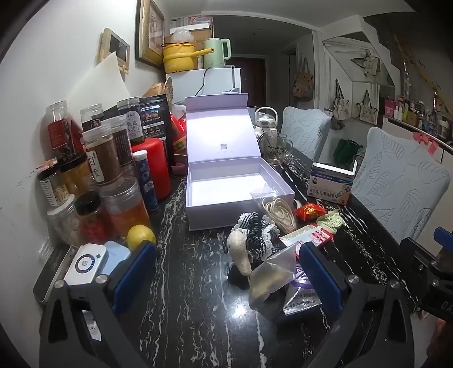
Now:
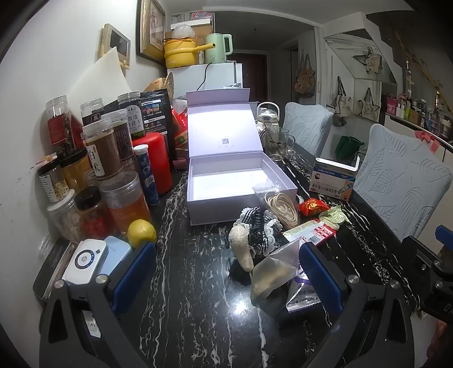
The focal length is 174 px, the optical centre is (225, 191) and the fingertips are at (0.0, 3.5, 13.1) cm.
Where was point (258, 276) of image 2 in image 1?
[256, 280]
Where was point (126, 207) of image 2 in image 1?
[125, 212]
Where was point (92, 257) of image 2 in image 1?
[92, 262]
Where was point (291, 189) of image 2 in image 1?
[288, 194]
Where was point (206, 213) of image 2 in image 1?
[204, 218]
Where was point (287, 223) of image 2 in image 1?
[285, 228]
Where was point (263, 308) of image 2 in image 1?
[261, 312]
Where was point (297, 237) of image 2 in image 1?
[295, 241]
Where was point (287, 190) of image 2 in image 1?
[285, 195]
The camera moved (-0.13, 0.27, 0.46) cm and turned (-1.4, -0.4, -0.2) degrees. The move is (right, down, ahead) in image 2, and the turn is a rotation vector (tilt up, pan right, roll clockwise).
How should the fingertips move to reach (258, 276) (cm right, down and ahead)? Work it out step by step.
In image 1: (256, 280)
Lens distortion: too large to triangulate
Estimated depth ≈ 19.3 cm
Right of the camera ≈ 4.0 cm
Down from the camera ≈ 10.4 cm
From the fingertips = (right, down, depth) − fingertips = (4.0, 10.4, 19.3) − (0.0, 3.5, 13.1) = (4.0, 6.9, 6.2) cm
Would closing now pinch that exact spot? no
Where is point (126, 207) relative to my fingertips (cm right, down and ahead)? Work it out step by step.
In image 1: (125, 212)
Lens distortion: too large to triangulate
Estimated depth ≈ 27.8 cm
Right of the camera ≈ -18.0 cm
Down from the camera ≈ 3.0 cm
From the fingertips = (right, down, depth) − fingertips = (-18.0, 3.0, 27.8) − (0.0, 3.5, 13.1) = (-18.0, -0.5, 14.7) cm
Would closing now pinch that exact spot? no
